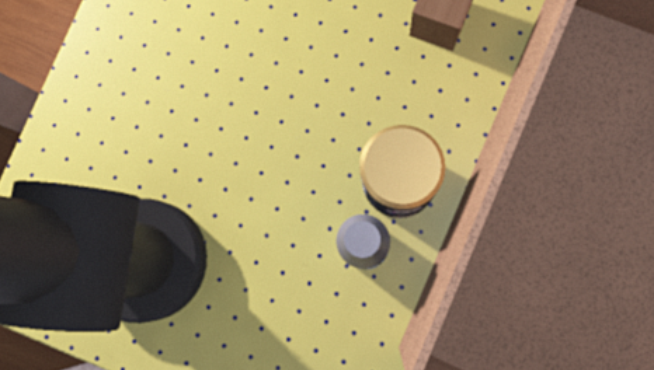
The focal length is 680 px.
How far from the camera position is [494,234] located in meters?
0.683

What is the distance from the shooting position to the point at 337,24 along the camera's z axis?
726 mm

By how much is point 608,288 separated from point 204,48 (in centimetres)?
47.8

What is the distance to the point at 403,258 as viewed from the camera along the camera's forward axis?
690 mm

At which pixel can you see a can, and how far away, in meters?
[402,170], 0.590 meters

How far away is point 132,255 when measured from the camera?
56.0cm

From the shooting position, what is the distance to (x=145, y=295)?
66.7 cm

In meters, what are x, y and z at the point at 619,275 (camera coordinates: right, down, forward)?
(0.282, 0.086, 0.669)

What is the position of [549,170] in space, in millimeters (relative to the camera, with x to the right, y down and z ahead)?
(222, -15, 687)

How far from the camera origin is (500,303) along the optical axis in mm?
675

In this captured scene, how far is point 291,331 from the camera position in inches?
27.14

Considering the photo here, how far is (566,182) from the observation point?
684 mm
